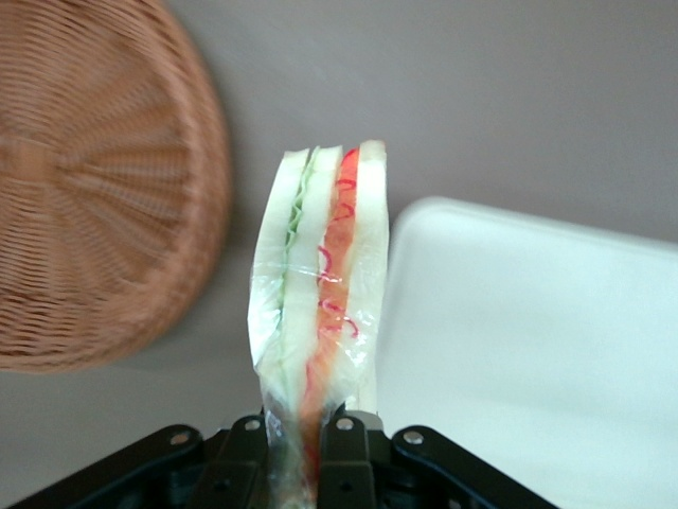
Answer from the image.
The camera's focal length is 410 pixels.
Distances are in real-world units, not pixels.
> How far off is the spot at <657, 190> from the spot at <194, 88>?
The distance from the spot at <194, 88> to the spot at <657, 190> is 34 cm.
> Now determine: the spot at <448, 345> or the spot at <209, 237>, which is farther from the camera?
Seen from the camera, of the spot at <448, 345> and the spot at <209, 237> the further one is the spot at <448, 345>.
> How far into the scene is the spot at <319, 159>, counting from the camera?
The image puts the spot at <319, 159> at a depth of 15 cm.
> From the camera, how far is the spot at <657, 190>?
From the viewpoint of this photo, the spot at <657, 190> is 31 cm away.
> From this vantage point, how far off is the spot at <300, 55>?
The distance from the camera to the spot at <300, 55> is 29 cm.
